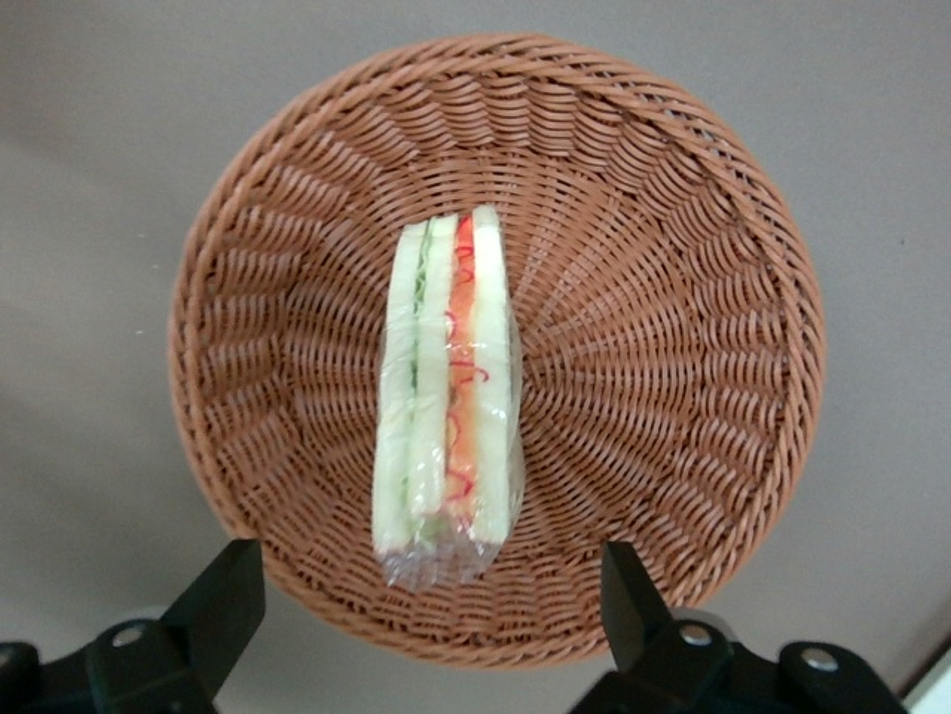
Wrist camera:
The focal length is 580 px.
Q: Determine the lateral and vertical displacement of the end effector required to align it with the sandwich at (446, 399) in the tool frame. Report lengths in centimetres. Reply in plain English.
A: 0.0cm to the right and 3.1cm up to line up with the sandwich at (446, 399).
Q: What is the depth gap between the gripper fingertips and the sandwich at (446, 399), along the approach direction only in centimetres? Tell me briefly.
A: The sandwich at (446, 399): 5.7cm.
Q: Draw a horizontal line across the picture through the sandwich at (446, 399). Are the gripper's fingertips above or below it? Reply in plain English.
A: The gripper's fingertips appear below the sandwich at (446, 399) in the picture.
